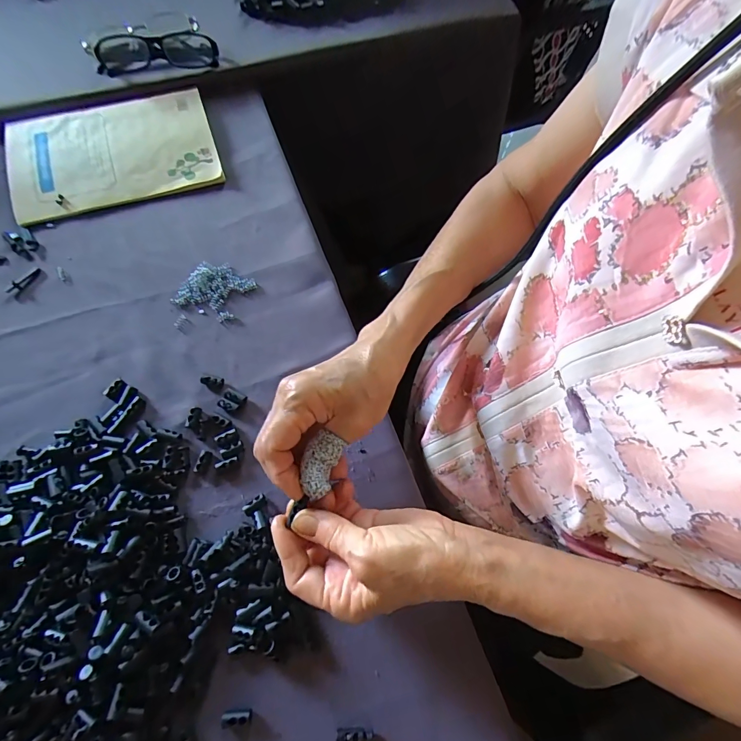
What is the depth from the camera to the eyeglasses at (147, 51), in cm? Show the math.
Opposite edges: (94, 56), (217, 45)
Actual size across the line of sight ≈ 14.2 cm
Size in the image = √((217 − 94)² + (56 − 45)²) = 123 px
Focal length ≈ 400 px
Distance = focal length × actual size ÷ size in the image = 400 × 14.2 ÷ 123 = 46.2 cm
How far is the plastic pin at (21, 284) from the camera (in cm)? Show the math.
Opposite edges: (7, 294), (41, 269)
Actual size across the line of sight ≈ 4.0 cm
Size in the image = √((41 − 7)² + (294 − 269)²) = 42 px
Distance = focal length × actual size ÷ size in the image = 400 × 4.0 ÷ 42 = 38.1 cm
